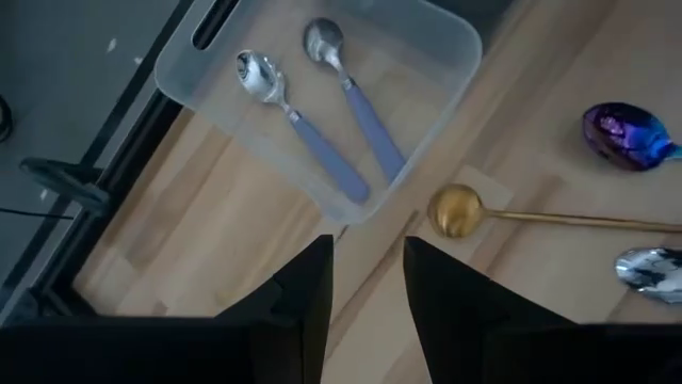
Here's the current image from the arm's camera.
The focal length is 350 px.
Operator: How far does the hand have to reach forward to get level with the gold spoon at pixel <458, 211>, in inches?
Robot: ~5.6 inches
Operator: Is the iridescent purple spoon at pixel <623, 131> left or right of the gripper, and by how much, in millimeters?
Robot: 169 millimeters right
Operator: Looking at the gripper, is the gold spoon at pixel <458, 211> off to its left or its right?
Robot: Right
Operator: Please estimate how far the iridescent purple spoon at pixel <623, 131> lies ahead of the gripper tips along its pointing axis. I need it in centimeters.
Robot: ~12.3 centimeters
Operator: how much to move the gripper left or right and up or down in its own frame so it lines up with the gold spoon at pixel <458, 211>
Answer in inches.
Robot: 3.0 inches right, 1.7 inches down
